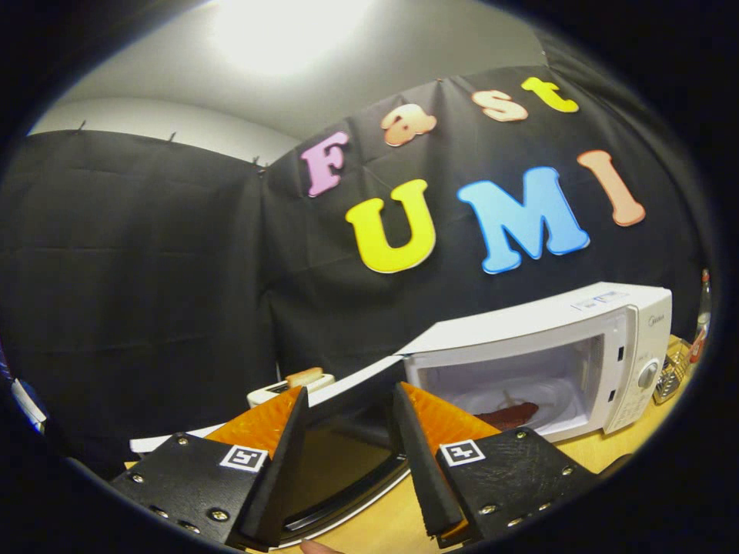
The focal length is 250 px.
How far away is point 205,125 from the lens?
142.2 centimetres

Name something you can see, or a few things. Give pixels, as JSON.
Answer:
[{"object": "wooden table", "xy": [612, 453]}, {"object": "white microwave", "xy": [589, 324]}, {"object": "bottle", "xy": [701, 324]}, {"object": "white turntable plate", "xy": [555, 396]}]

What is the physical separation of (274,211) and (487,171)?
933 mm

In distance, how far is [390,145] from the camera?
85.9 centimetres

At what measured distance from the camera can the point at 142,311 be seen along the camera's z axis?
0.60 metres

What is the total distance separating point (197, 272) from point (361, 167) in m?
0.80

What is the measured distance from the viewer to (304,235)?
100.1 centimetres

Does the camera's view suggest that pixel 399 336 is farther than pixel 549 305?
Yes

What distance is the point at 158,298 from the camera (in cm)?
66.8

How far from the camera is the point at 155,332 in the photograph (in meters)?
0.62

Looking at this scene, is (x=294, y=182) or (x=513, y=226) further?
(x=294, y=182)

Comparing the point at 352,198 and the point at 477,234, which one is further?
the point at 352,198

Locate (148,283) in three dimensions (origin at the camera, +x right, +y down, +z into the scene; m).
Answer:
(-0.789, 0.016, 0.648)

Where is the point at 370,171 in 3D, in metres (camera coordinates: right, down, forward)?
(0.011, -0.467, 0.893)

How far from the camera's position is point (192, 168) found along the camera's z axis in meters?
0.90

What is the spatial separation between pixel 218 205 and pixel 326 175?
1.723ft

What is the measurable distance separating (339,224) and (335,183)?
0.728 ft

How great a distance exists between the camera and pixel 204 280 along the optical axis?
2.738 ft
